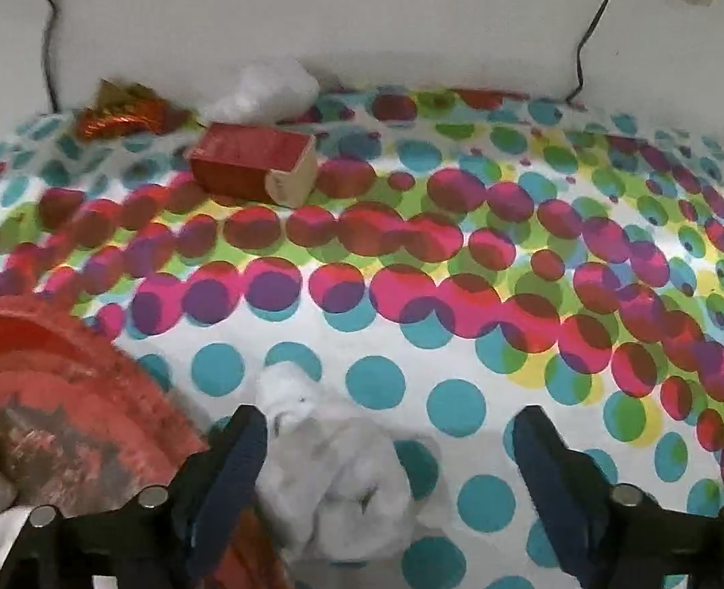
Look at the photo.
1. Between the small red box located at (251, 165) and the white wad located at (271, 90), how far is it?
5.9 centimeters.
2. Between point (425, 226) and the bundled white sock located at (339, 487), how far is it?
13.0 centimeters.
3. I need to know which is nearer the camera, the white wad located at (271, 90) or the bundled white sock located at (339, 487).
The bundled white sock.
